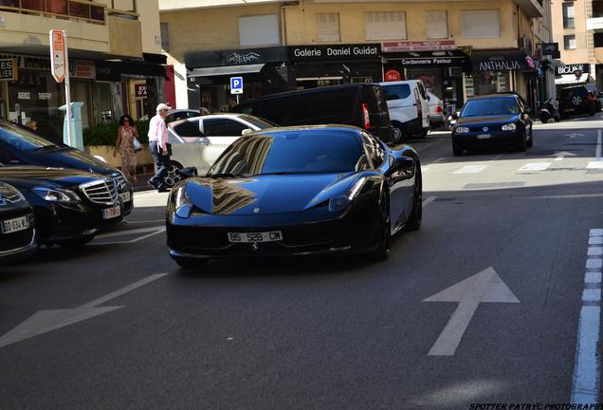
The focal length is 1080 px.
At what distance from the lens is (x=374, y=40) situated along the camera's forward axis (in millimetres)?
50750

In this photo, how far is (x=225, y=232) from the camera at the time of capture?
933cm

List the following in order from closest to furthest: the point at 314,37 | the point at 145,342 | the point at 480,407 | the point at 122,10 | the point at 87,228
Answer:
the point at 480,407, the point at 145,342, the point at 87,228, the point at 122,10, the point at 314,37

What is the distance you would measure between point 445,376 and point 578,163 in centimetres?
1727

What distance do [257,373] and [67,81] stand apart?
667 inches

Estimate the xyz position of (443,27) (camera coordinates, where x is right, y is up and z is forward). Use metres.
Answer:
(6.96, 8.68, 52.81)

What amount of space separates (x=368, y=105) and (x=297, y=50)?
22786 millimetres

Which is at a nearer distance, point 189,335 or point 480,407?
point 480,407

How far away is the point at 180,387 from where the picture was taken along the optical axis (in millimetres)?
5621

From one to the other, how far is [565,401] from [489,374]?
2.20 feet

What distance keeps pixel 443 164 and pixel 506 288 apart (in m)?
16.8

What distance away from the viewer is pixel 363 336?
6.72 meters

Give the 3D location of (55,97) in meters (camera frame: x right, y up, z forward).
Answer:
(-7.07, 3.09, 30.92)

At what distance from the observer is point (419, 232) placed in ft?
39.7

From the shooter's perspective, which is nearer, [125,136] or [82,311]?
[82,311]

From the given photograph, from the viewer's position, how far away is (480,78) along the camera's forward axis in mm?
54969

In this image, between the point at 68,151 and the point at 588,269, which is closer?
the point at 588,269

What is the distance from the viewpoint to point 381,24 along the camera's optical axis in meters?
51.0

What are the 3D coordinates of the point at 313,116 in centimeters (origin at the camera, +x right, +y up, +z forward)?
(28, 212, 2572)

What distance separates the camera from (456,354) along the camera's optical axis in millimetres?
6125

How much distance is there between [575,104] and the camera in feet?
192

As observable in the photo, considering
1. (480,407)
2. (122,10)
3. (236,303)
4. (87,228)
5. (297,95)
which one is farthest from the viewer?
(122,10)

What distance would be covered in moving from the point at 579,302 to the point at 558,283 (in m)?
0.84
